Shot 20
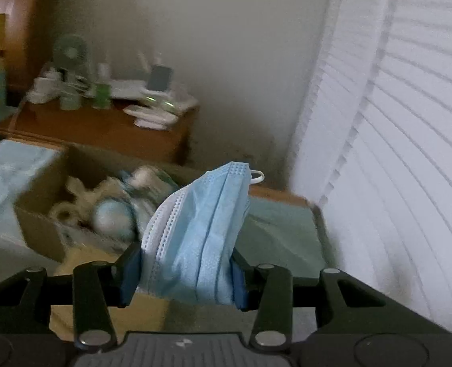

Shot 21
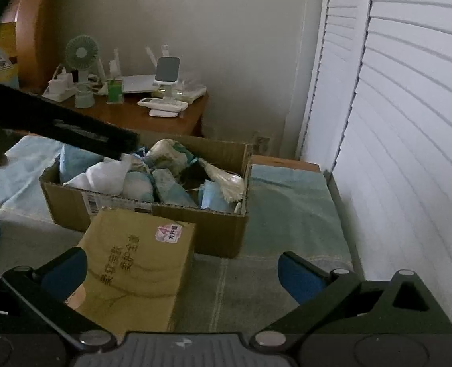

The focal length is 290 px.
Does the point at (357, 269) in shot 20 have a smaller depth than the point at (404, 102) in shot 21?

no

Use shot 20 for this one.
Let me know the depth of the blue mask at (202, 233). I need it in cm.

roughly 12.5 centimeters

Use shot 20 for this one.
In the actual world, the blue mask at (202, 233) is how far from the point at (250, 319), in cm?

roughly 19.4 centimeters

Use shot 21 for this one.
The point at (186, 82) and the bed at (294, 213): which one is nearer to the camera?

the bed at (294, 213)

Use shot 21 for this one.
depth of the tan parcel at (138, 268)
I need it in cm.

roughly 21.4 centimeters

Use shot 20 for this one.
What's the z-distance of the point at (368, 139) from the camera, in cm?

roughly 37.0 centimeters

